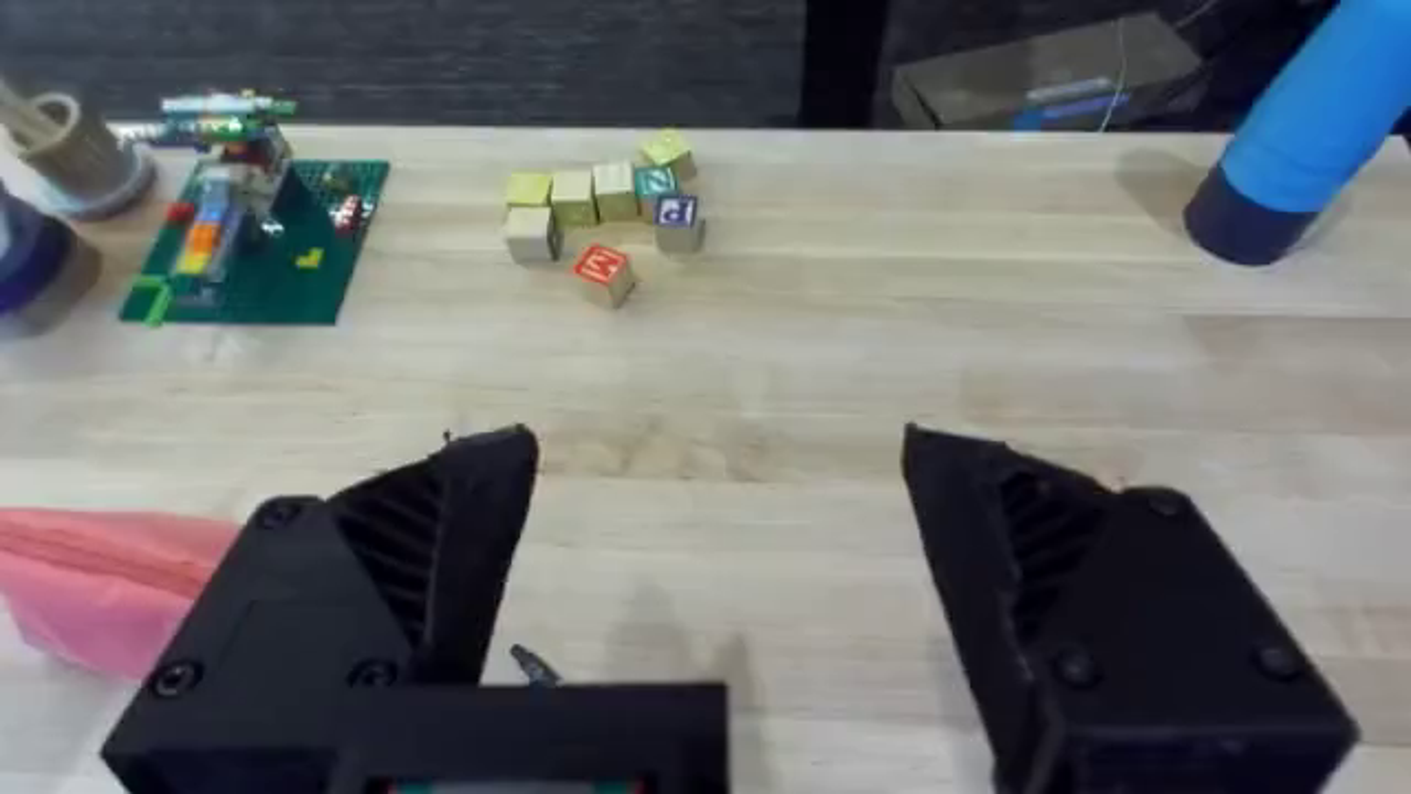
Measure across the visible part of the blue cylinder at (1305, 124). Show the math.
Physical size ≈ 7.4 cm
Endpoints: (1263, 89), (1358, 168)
Apparent size = √((1358 − 1263)² + (168 − 89)²) = 124 px
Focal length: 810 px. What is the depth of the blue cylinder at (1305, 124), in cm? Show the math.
Depth = focal length × physical size ÷ apparent size = 810 × 7.4 ÷ 124 = 48.3 cm
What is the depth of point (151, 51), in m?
2.138
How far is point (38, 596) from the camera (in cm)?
40.4
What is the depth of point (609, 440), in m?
0.524
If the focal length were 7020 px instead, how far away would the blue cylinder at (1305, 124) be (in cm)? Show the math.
Depth = focal length × physical size ÷ apparent size = 7020 × 7.4 ÷ 124 = 418.9 cm
